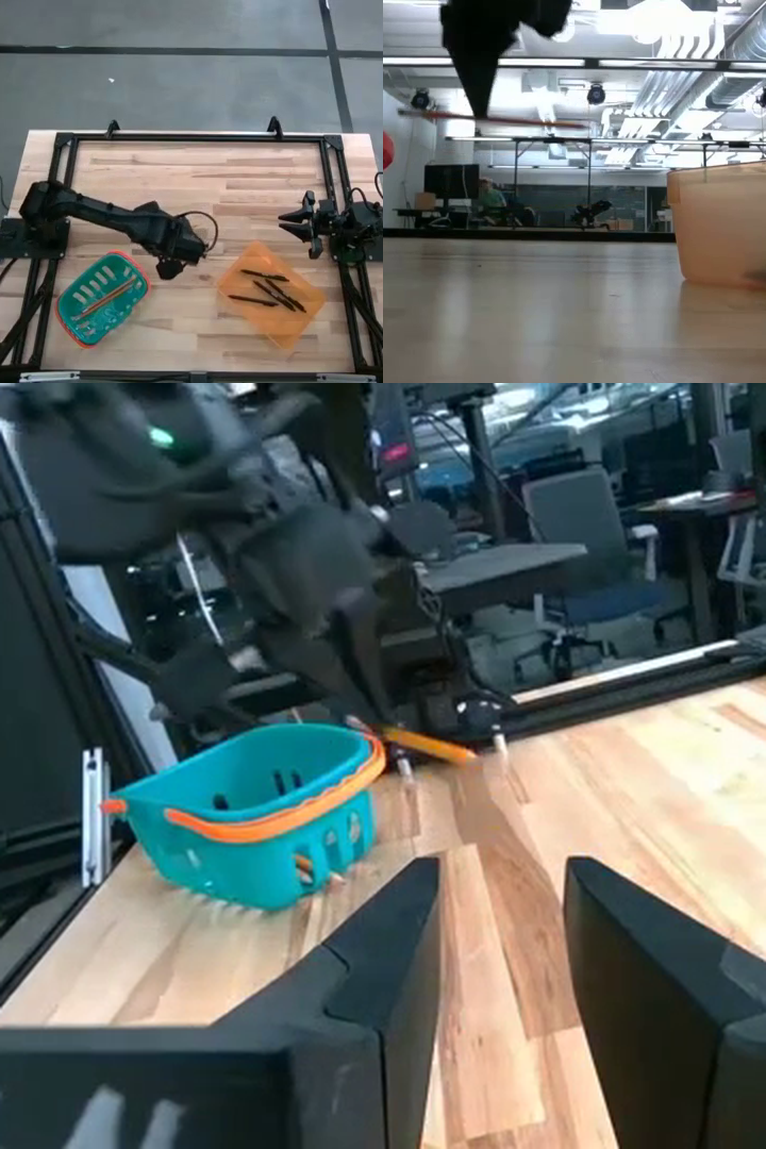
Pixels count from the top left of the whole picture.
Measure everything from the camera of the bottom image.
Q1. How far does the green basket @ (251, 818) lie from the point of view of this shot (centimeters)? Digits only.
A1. 47.4

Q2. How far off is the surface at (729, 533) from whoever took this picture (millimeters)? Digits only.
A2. 3082

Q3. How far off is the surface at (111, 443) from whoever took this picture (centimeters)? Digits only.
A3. 27.6

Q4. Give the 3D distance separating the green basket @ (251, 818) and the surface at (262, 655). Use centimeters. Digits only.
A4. 15.3

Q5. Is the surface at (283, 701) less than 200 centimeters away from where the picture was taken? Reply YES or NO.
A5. YES

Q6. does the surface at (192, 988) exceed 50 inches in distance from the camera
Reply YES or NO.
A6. NO

